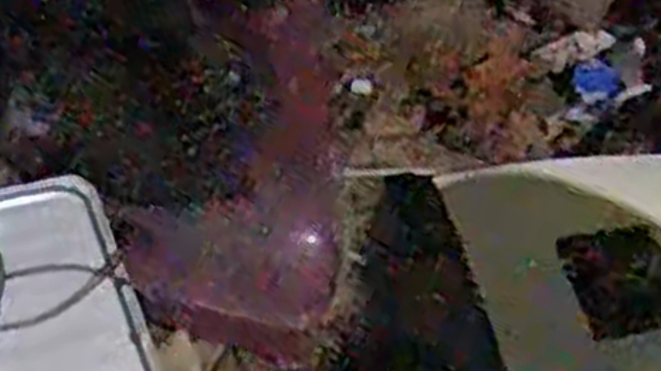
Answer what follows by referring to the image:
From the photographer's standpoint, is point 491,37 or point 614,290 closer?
point 614,290

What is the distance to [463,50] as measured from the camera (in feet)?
3.67

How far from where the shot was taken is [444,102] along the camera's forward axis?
3.684 feet

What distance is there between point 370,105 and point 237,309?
11.91 inches

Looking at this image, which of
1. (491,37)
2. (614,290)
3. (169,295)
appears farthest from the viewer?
(491,37)

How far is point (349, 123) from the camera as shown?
3.631 ft

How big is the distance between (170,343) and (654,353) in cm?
38.9

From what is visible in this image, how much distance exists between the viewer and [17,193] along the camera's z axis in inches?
34.71

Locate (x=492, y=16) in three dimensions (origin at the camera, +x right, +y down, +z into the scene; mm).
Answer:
(159, -167, 1115)

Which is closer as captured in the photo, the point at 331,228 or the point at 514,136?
the point at 331,228

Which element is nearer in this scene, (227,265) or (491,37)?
(227,265)

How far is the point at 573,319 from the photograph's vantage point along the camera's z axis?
948 mm

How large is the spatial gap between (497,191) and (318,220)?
0.519 feet

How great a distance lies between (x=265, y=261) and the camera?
2.979 ft

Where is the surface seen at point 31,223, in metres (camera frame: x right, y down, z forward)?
(-0.232, 0.029, 0.867)

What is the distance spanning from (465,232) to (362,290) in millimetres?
105

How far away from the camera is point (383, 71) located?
1.10 meters

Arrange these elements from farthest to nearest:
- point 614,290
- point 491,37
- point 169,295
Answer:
point 491,37 > point 614,290 > point 169,295

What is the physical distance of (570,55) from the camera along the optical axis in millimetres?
1124

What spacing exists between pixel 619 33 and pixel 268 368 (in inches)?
19.55

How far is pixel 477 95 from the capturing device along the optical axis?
112.4 centimetres

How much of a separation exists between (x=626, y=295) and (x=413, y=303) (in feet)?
0.57

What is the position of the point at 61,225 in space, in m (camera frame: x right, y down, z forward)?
(-0.210, 0.032, 0.872)
